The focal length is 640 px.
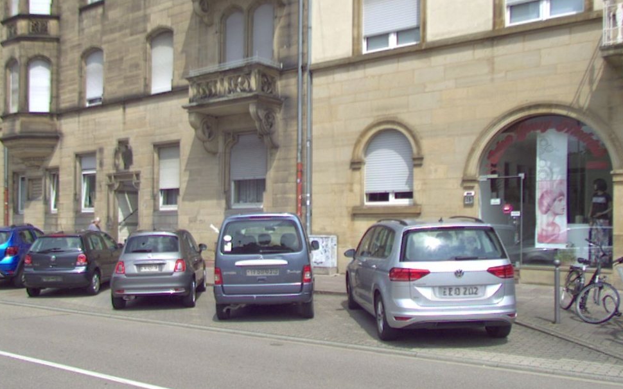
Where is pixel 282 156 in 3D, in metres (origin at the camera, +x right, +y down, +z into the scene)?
(-0.82, -0.99, 17.62)

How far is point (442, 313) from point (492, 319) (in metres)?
0.64

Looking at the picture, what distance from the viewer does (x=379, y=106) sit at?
16.1 metres

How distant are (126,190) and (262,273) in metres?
13.3

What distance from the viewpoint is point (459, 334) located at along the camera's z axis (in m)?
9.32

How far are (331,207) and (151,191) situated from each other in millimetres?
6871

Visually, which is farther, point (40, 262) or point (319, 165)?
point (319, 165)

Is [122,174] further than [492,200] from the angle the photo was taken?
Yes

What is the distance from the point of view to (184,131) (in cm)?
1977

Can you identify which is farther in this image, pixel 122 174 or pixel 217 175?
pixel 122 174

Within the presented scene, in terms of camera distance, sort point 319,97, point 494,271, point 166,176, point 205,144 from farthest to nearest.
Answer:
point 166,176
point 205,144
point 319,97
point 494,271

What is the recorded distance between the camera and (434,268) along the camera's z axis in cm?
828

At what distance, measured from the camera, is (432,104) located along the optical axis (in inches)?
604

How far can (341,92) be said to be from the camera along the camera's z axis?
16680 mm

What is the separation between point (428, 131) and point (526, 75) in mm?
2359

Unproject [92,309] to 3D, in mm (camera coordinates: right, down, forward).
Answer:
(-4528, 2298, 12766)

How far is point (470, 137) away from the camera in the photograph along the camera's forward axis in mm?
14820

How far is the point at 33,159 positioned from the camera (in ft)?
77.9

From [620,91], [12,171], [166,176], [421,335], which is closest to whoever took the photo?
[421,335]

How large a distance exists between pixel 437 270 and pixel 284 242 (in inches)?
134

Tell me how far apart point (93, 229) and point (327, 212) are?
8412 mm

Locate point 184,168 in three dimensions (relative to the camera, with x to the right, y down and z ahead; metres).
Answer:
(-3.96, -0.79, 19.68)

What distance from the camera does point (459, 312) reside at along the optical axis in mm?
8200
